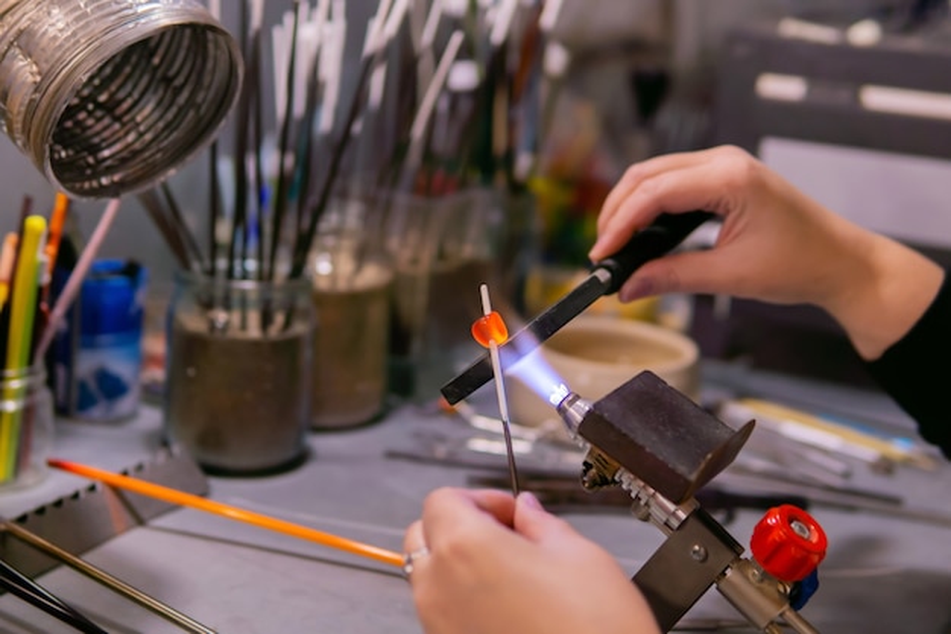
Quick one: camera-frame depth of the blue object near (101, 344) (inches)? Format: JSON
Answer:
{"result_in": 44.2}
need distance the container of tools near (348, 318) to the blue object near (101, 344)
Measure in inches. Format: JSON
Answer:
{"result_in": 6.3}
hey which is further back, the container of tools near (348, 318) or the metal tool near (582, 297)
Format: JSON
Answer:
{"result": "container of tools"}
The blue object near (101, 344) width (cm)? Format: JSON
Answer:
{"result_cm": 5.4}
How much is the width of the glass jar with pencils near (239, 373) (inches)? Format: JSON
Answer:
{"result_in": 3.5}
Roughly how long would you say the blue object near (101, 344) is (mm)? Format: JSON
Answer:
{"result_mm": 102}
